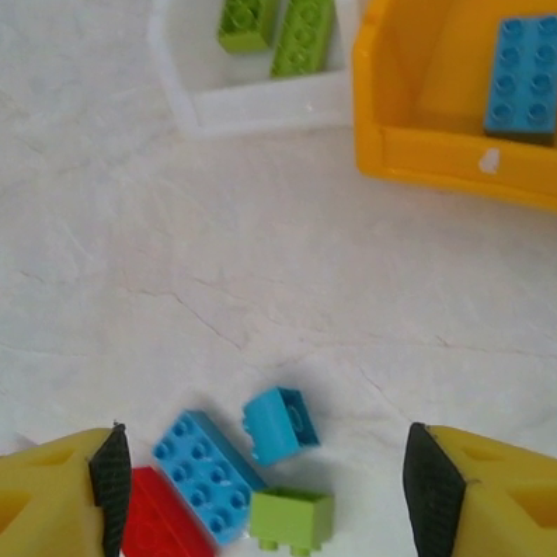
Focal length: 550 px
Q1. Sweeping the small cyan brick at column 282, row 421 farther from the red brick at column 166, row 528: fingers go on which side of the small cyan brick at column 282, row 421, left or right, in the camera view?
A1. Left.

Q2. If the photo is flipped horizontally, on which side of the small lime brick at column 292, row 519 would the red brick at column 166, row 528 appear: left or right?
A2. Right.

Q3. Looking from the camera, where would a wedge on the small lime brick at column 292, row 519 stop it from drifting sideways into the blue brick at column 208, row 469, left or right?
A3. Left.

